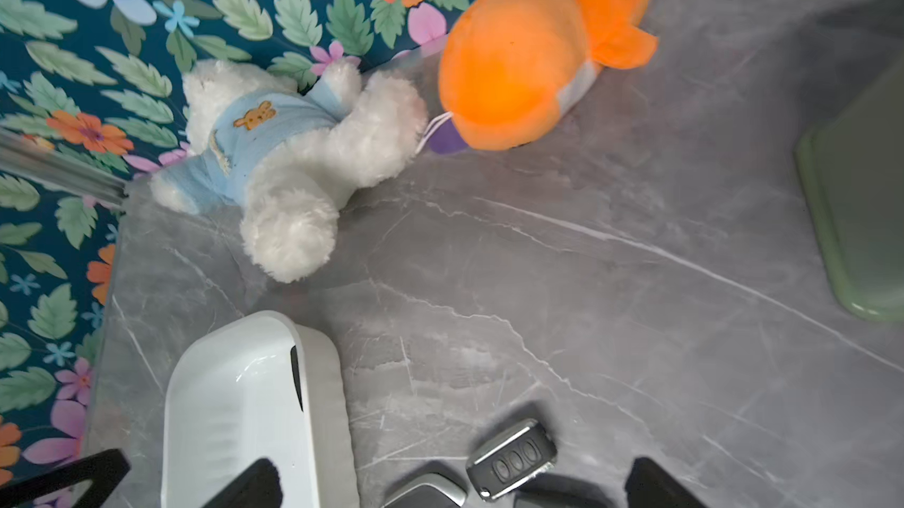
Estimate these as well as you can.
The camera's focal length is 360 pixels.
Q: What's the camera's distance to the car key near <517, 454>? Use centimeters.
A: The car key near <517, 454> lies at roughly 26.0 centimeters from the camera.
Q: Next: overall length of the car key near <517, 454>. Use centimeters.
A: Along its longest axis, the car key near <517, 454> measures 6.8 centimeters.
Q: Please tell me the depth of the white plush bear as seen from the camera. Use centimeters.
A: The white plush bear lies at roughly 32.2 centimeters from the camera.
